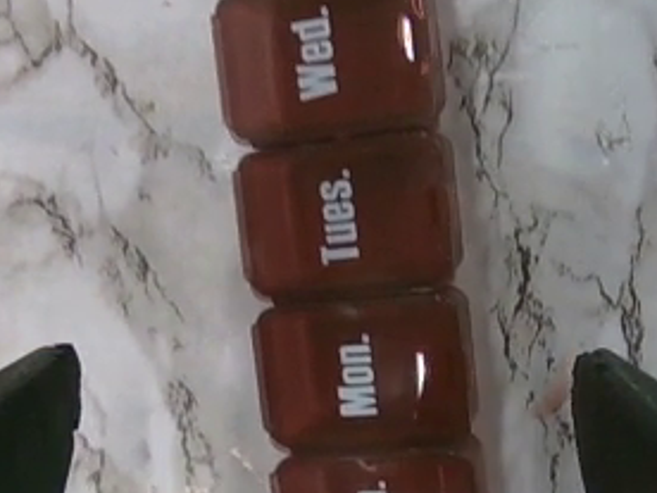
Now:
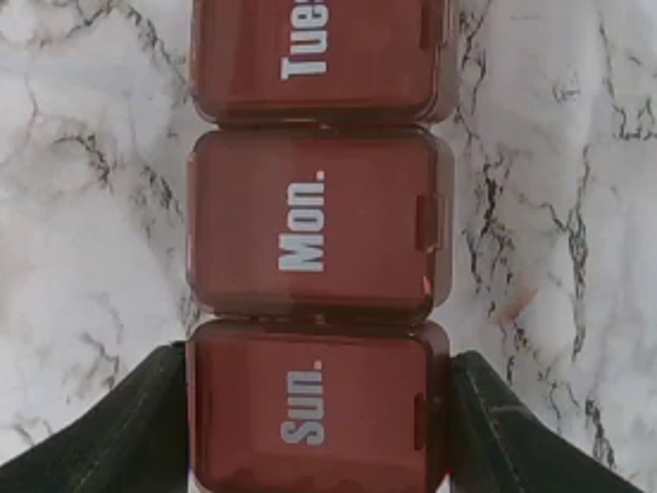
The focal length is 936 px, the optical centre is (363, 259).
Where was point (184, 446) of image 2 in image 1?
on the gripper
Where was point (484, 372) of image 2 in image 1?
on the gripper
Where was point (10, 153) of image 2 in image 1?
out of view
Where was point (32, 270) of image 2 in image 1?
out of view
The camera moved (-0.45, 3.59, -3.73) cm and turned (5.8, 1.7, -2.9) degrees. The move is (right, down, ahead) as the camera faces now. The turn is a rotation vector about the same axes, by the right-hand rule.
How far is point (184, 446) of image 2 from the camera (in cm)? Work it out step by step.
Match in image 1: it moves with the camera, so can't triangulate
Depth ≈ 13.6 cm
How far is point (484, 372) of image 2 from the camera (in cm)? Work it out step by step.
Match in image 1: it moves with the camera, so can't triangulate
Depth ≈ 13.3 cm
